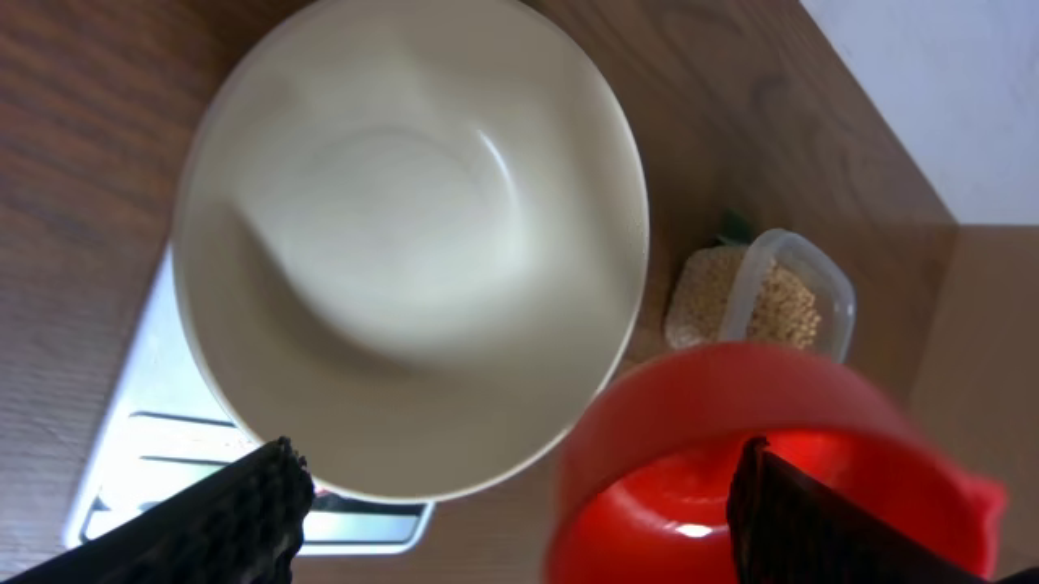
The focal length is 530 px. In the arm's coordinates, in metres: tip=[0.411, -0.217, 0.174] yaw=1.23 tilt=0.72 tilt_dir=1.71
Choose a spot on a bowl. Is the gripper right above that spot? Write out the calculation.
Bowl: pixel (413, 224)
Going straight down, the gripper lands at: (303, 338)
Offset right in the picture: about 0.049 m
Offset up in the picture: about 0.043 m
Picture right, in the arm's axes = (cos(yaw), sin(yaw)) = (cos(1.23), sin(1.23)) = (0.334, 0.942)
Picture up, in the arm's axes = (-sin(yaw), cos(yaw)) = (-0.942, 0.334)
Move = offset right * picture right + offset up * picture up = 0.049 * (0.334, 0.942) + 0.043 * (-0.942, 0.334) = (-0.024, 0.061) m
Target = tip + move = (0.411, -0.217) + (-0.024, 0.061) = (0.387, -0.156) m
Length of the move = sqrt((-0.024)^2 + 0.061^2) = 0.066 m
Lined up (within 0.02 m)? 0.066 >= 0.02, so no
